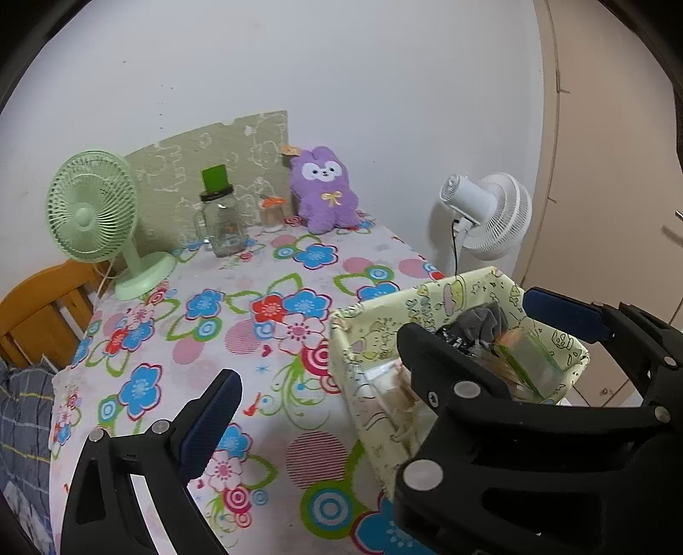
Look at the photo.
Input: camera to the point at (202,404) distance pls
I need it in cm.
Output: 8
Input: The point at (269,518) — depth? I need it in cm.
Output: 16
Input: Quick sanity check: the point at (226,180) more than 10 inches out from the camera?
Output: yes
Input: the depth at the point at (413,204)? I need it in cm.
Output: 79
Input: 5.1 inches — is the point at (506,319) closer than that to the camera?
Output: no
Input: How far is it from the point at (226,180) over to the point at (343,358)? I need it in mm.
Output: 446
